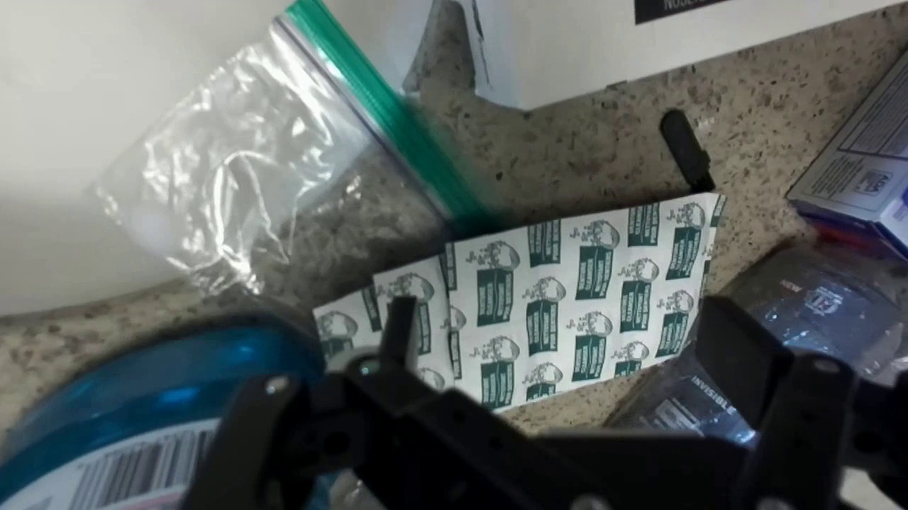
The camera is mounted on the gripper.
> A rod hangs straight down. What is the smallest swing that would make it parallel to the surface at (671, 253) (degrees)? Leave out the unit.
88
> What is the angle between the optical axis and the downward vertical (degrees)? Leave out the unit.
29
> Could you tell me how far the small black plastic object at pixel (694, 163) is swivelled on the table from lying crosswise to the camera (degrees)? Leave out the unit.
52
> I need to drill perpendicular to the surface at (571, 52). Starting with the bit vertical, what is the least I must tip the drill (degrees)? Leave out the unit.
5
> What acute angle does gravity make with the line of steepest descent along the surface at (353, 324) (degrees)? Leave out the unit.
85
